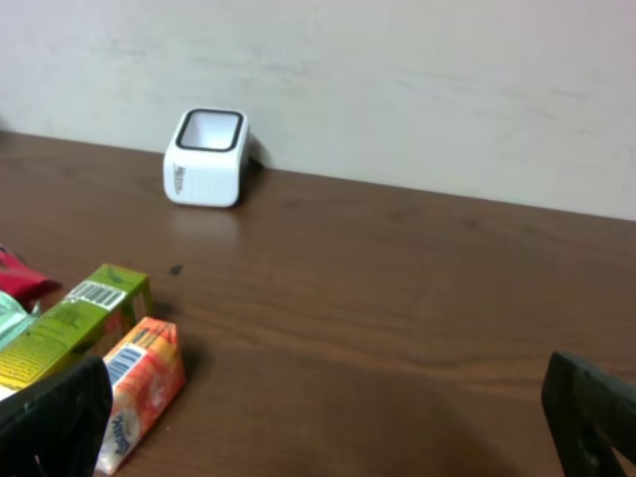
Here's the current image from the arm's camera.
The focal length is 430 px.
Relative to the gripper, the orange carton seen at (143, 362) is on the left.
The gap between the jaw tips and the white scanner seen at (206, 160) is about 0.428 metres.
Along the tool axis, the orange carton seen at (143, 362) sits beyond the tool tip by 0.116 metres.
